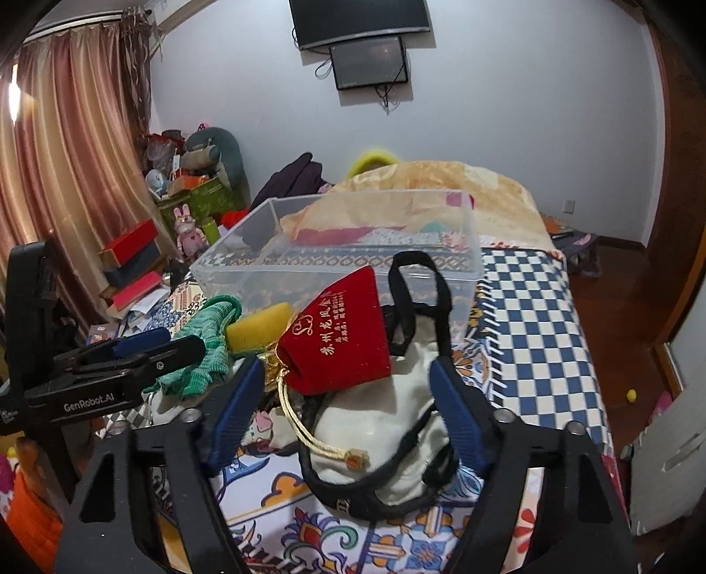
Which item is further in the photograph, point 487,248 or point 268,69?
point 268,69

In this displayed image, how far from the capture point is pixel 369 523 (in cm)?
11.7

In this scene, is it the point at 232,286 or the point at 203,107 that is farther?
the point at 203,107

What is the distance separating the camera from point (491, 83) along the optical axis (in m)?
0.992

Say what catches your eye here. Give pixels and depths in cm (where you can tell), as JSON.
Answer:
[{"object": "clear bin", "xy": [335, 251]}, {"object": "red pouch", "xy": [344, 340], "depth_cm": 14.2}, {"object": "cream bag", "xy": [388, 424], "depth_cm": 13.2}]

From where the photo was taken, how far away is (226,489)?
0.142 metres

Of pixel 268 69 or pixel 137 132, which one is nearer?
pixel 268 69

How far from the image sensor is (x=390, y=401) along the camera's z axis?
0.140 metres

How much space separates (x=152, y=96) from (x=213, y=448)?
8.601ft

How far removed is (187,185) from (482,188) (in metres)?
1.553

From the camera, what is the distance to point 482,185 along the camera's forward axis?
0.707 metres

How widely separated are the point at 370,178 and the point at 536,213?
53.9 cm

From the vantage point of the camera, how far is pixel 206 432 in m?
0.064

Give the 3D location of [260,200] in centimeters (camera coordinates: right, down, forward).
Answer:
(-31.6, -34.2, 94.0)

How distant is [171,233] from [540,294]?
6.556 feet

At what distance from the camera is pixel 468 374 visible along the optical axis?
185 millimetres

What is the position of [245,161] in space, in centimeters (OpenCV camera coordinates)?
(-69.9, -91.6, 166.1)

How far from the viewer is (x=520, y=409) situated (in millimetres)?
151
